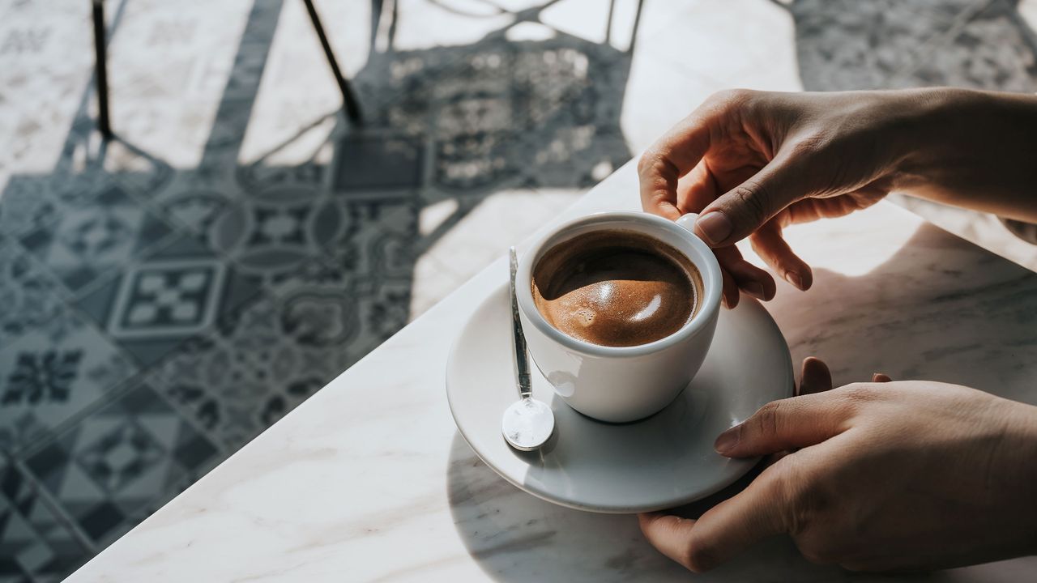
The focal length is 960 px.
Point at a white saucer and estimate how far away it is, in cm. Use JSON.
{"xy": [618, 449], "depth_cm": 38.6}
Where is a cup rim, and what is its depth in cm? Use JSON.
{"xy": [636, 350], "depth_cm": 35.8}
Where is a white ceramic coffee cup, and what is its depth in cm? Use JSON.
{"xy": [621, 365], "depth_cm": 36.0}
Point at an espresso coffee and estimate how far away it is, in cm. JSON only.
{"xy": [615, 287], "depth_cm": 40.8}
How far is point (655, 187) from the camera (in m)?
0.474
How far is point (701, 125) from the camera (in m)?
0.479
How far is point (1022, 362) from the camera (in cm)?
42.5
